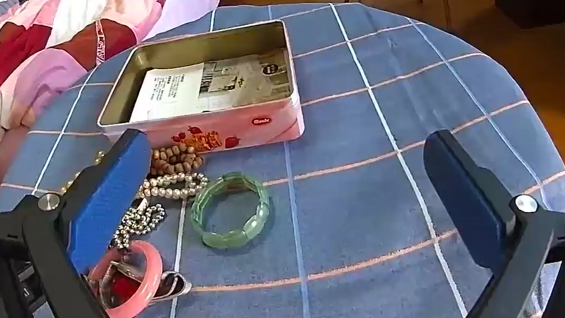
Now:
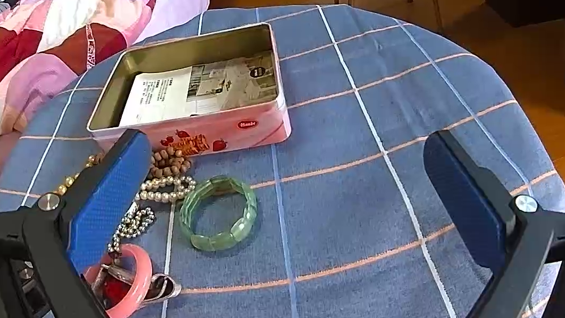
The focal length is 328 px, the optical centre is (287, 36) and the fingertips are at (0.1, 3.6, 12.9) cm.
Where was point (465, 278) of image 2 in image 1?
[479, 278]
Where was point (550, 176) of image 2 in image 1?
[561, 177]
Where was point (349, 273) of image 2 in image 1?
[362, 272]
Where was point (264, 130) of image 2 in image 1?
[277, 127]
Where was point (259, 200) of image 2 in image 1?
[272, 197]
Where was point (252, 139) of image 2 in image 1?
[265, 136]
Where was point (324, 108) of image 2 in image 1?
[337, 106]
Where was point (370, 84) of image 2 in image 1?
[383, 83]
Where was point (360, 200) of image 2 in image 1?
[373, 199]
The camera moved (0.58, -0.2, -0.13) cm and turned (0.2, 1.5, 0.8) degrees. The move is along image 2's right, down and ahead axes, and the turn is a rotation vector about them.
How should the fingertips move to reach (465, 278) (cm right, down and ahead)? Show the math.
Match in image 1: (479, 278)
Lens distortion: too large to triangulate
Estimated depth: about 13.9 cm
Right of the camera: about 11.1 cm
Down from the camera: about 15.0 cm
From the fingertips = (right, down, depth) - fingertips = (11.1, 15.0, 13.9) - (0.1, 3.6, 12.9) = (11.0, 11.4, 1.0) cm
Between the fingers? no
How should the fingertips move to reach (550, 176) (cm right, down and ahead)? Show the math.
Match in image 1: (561, 177)
Lens distortion: too large to triangulate
Estimated depth: about 17.3 cm
Right of the camera: about 20.3 cm
Down from the camera: about 10.7 cm
From the fingertips = (right, down, depth) - fingertips = (20.3, 10.7, 17.3) - (0.1, 3.6, 12.9) = (20.2, 7.1, 4.4) cm
Between the fingers? no
